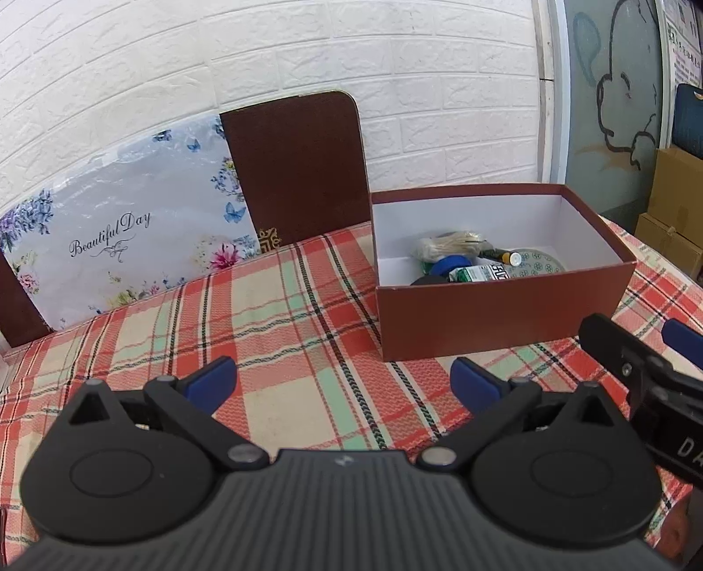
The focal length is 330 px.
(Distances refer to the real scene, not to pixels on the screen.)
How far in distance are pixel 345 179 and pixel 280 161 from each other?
11.0 cm

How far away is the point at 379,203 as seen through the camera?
1.280ft

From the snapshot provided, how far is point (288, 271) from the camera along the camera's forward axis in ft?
1.504

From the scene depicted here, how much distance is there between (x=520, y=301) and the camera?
25.4 centimetres

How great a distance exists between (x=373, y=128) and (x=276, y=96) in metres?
0.170

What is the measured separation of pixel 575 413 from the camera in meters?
0.063

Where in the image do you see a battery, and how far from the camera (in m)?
[512, 257], 0.296 m

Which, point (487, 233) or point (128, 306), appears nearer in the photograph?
point (487, 233)

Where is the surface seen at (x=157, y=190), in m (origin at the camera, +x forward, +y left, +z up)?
(0.417, 0.271, 0.136)

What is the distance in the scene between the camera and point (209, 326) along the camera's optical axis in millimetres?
392

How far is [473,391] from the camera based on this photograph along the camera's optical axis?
4.35 inches

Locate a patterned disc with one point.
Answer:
(543, 264)

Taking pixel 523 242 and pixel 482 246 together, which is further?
pixel 523 242

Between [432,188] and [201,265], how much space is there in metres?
0.371

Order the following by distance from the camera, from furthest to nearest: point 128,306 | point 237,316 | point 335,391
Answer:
point 128,306, point 237,316, point 335,391

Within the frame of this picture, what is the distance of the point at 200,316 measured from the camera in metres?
0.409

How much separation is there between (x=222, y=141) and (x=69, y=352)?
414mm

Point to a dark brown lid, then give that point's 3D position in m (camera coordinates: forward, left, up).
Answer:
(295,171), at (0.478, 0.071, 0.169)

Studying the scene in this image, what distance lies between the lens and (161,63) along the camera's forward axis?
1.112 feet

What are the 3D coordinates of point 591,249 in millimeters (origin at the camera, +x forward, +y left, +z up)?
(306, -298, 40)

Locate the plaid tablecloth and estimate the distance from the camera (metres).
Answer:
(286, 334), 0.368 metres

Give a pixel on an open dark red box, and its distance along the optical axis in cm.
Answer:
(501, 316), 26.7 cm
